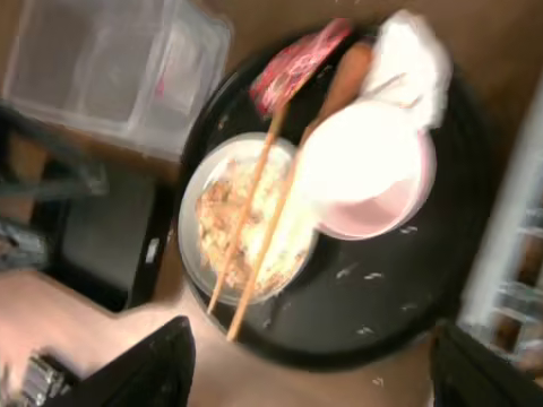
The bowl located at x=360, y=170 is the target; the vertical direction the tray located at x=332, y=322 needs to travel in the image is up.
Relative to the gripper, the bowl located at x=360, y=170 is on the right.
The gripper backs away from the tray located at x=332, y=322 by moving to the left.
